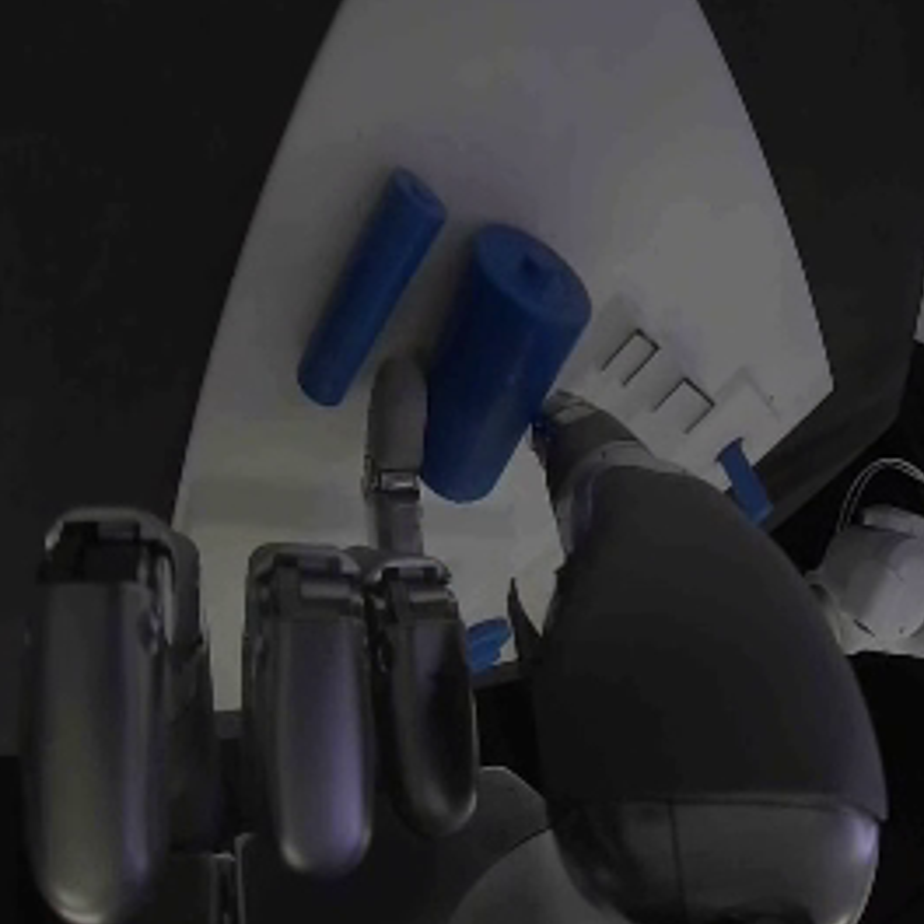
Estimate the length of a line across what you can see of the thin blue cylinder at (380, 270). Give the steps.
Physical size ≈ 4.7 cm
Edges: (315, 401), (423, 185)
Size in pixels = sqrt((423 - 315)^2 + (401 - 185)^2) = 241 px
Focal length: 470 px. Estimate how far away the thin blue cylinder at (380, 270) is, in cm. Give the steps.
Depth = focal length * physical size / size in pixels = 470 * 4.7 / 241 = 9.2 cm
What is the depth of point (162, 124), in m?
0.068
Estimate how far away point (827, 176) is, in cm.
13.6
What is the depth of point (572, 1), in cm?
7.4
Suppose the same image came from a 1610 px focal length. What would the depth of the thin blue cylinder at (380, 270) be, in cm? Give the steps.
Depth = focal length * physical size / size in pixels = 1610 * 4.7 / 241 = 31.4 cm
